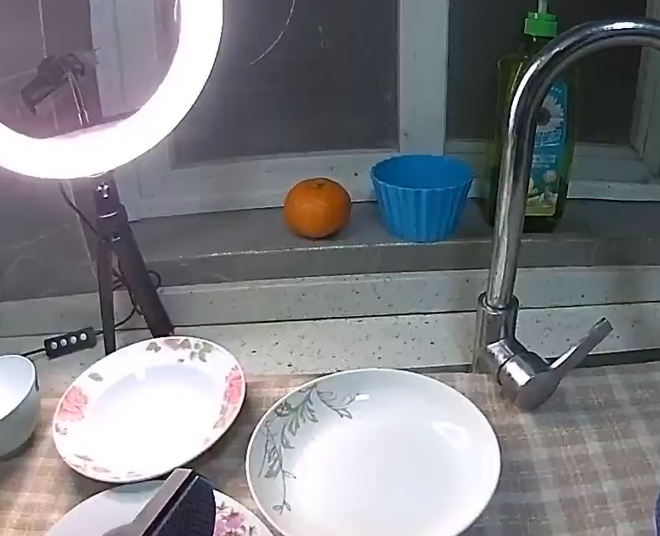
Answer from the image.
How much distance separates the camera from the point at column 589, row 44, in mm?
296 mm
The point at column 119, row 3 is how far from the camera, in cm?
54.7 cm
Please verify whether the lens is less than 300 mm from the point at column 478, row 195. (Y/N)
N
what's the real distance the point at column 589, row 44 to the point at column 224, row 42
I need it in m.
0.439 m
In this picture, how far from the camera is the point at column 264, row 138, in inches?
25.6 in
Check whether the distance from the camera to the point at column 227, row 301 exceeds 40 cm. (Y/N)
Y
